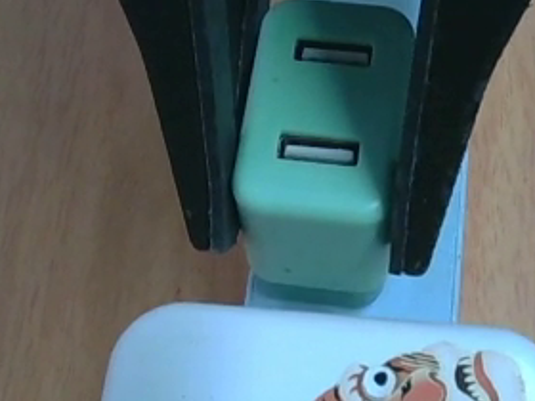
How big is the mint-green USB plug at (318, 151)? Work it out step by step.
Actual span ≈ 4.6 cm
Edges: (303, 290), (335, 3)
Apparent span = √((335 - 303)² + (290 - 3)²) = 289 px
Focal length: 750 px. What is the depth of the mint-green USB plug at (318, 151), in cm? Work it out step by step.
Distance from the camera = focal length · actual span / apparent span = 750 · 4.6 / 289 = 11.9 cm
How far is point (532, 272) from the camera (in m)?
0.183
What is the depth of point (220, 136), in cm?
10.5
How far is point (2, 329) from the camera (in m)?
0.185
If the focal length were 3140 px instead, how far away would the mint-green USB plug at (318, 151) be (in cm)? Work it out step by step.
Distance from the camera = focal length · actual span / apparent span = 3140 · 4.6 / 289 = 50.0 cm
